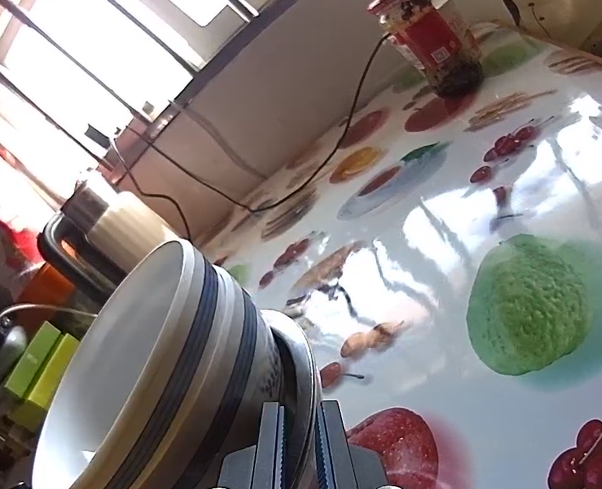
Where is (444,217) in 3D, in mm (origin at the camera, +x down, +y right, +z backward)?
(-21, 102, -292)

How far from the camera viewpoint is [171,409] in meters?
0.099

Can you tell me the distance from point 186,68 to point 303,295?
1.703 ft

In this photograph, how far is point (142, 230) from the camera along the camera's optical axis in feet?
2.007

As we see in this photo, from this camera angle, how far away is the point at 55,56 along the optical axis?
67.8 centimetres

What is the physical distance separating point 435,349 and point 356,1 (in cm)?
56.4

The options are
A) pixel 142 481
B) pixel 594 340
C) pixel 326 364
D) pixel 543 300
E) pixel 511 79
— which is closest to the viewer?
pixel 142 481

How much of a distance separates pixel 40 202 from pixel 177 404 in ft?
2.924

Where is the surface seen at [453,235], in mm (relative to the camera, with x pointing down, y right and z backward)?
(-8, 101, -271)

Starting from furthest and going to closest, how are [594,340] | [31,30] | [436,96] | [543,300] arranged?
1. [31,30]
2. [436,96]
3. [543,300]
4. [594,340]

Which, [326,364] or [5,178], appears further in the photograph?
[5,178]

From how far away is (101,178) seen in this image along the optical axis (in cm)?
61.3

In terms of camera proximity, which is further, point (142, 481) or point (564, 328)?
point (564, 328)

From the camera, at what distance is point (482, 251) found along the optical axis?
239 mm

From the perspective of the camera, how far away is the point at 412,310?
24.9 cm

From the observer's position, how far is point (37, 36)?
2.092 ft

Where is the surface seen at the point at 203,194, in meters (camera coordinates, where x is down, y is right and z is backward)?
(-0.098, -0.185, -0.797)

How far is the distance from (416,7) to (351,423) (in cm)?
38.8

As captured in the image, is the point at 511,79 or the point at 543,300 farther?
the point at 511,79

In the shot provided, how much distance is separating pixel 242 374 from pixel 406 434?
0.372 feet

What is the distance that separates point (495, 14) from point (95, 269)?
726mm

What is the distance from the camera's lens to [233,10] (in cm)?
61.9

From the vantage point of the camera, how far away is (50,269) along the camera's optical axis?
2.294 ft
